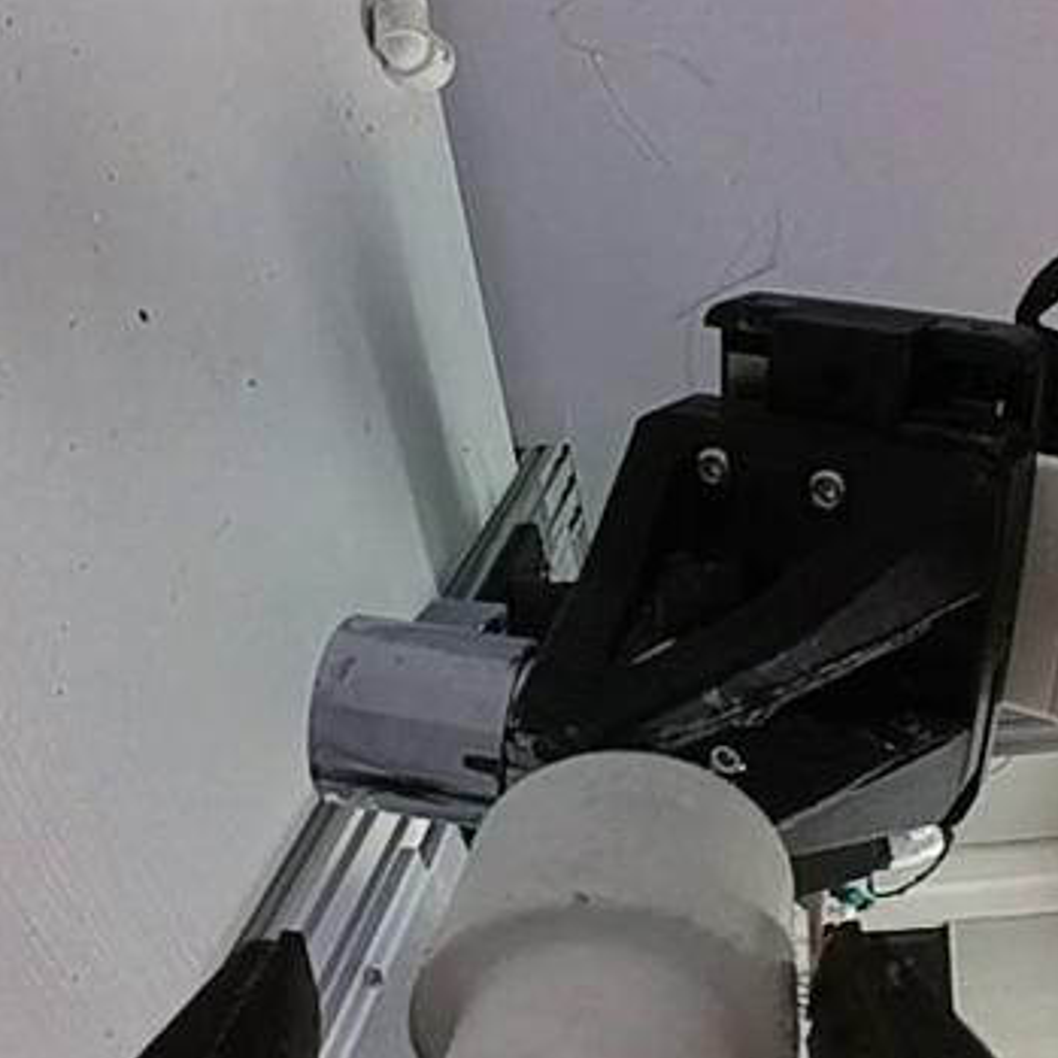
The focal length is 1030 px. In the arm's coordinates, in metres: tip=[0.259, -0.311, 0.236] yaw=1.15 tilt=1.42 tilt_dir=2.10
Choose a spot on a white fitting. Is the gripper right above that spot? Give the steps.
White fitting: pixel (607, 1007)
Where the gripper would land: (581, 980)
Offset right in the image ≈ -0.019 m, ignoring height (the point only appears right of the landing spot because of the viewpoint)
Offset up in the image ≈ -0.002 m
Image right, in the arm's axes = (cos(yaw), sin(yaw)) = (cos(1.15), sin(1.15)) = (0.408, 0.913)
Image up, in the arm's axes = (-sin(yaw), cos(yaw)) = (-0.913, 0.408)
Move = offset right * image right + offset up * image up = -0.019 * (0.408, 0.913) + (-0.002) * (-0.913, 0.408) = (-0.006, -0.018) m
Target = tip + move = (0.259, -0.311) + (-0.006, -0.018) = (0.253, -0.329) m
Distance to move = sqrt((-0.006)^2 + (-0.018)^2) = 0.019 m
Lined up (within 0.02 m)? 0.019 < 0.02, so yes
